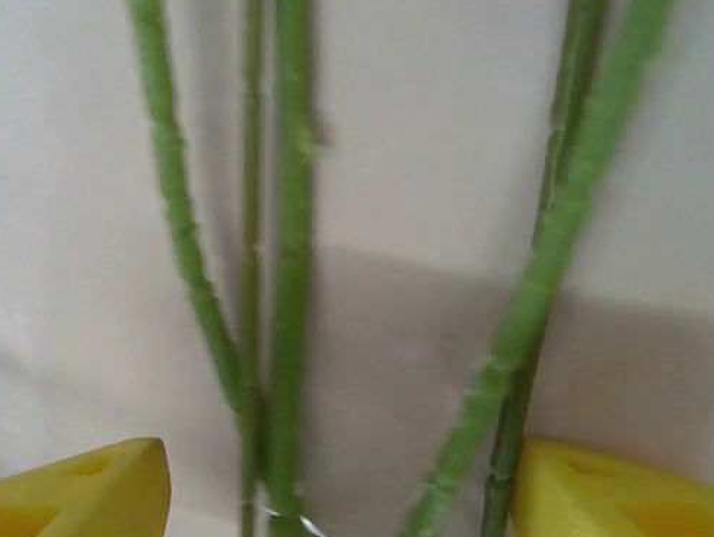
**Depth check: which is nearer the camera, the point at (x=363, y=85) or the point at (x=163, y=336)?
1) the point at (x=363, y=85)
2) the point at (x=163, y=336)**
1

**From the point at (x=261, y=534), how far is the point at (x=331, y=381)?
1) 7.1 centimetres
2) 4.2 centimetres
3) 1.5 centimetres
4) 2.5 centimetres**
2

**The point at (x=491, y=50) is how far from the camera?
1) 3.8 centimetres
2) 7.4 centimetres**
2

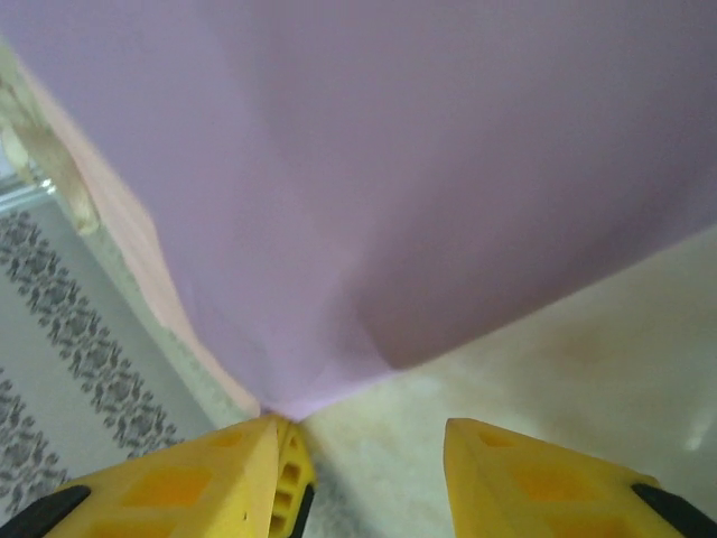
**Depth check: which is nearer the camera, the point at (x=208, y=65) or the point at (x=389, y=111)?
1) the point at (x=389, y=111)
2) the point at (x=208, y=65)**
1

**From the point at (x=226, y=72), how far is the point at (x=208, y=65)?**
0.9 centimetres

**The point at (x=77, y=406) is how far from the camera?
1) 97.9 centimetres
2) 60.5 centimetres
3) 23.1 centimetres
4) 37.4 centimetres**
2

